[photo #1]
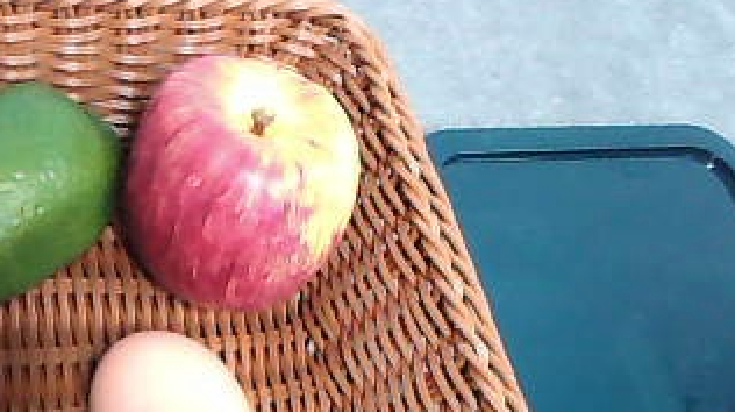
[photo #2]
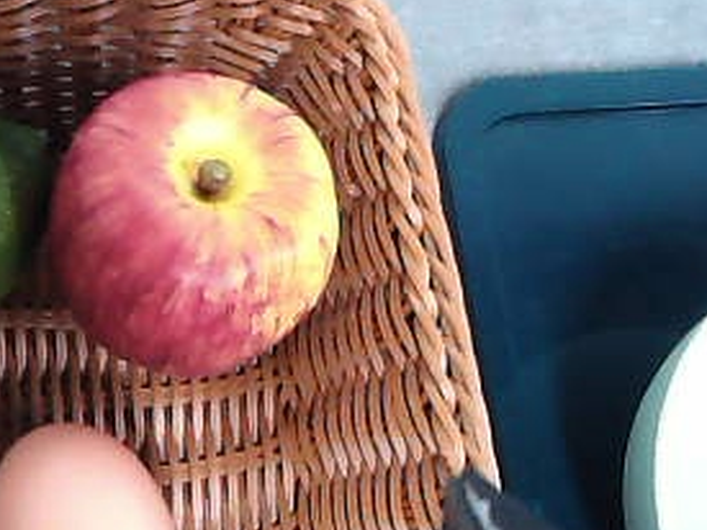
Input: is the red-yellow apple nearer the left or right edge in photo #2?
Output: left
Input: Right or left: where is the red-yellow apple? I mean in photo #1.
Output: left
